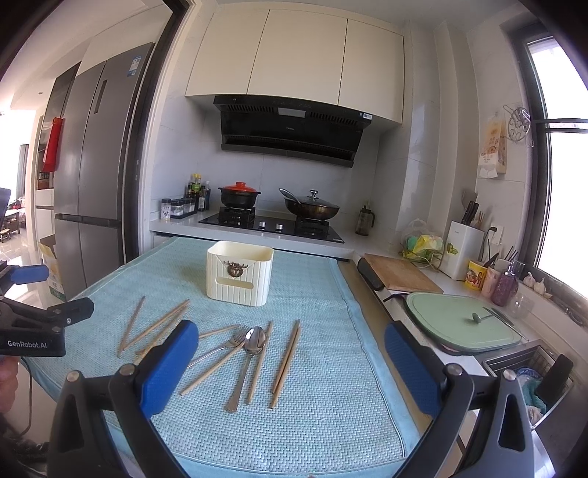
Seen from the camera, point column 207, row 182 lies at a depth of 143 centimetres.
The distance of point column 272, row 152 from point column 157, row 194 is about 77 centimetres.
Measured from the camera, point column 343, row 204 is 152 centimetres away.
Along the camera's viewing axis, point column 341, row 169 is 146 centimetres out.
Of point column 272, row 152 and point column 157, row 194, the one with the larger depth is point column 272, row 152.
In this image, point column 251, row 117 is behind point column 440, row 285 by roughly 46 centimetres.
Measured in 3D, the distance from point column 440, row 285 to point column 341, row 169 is 104 centimetres.
